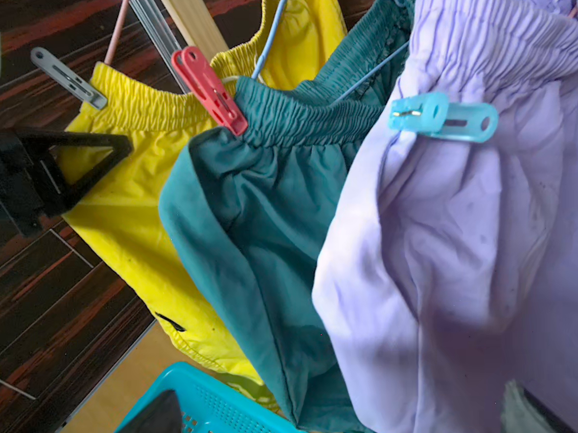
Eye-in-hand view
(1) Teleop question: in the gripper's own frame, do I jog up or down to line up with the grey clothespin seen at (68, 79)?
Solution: up
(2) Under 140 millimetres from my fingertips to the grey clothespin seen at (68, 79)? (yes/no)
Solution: no
